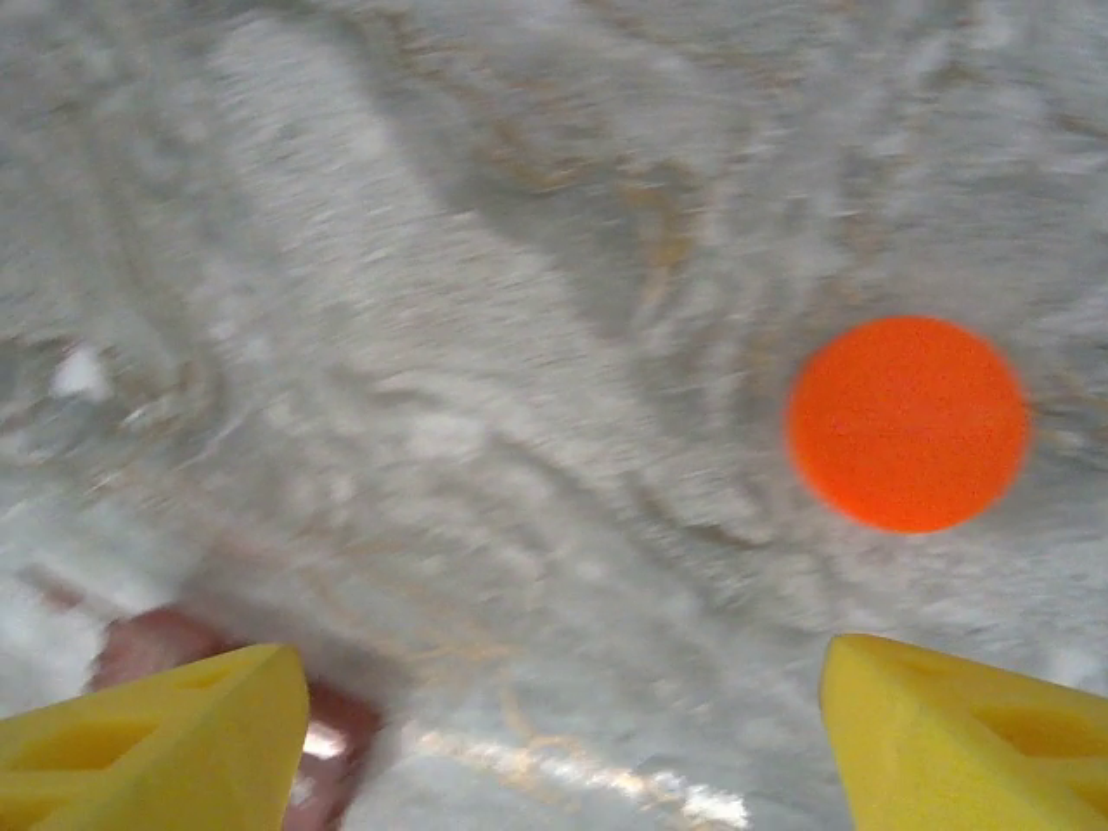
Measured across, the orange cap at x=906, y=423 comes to 5.0 centimetres.
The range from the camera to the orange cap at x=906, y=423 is 15.5 centimetres.
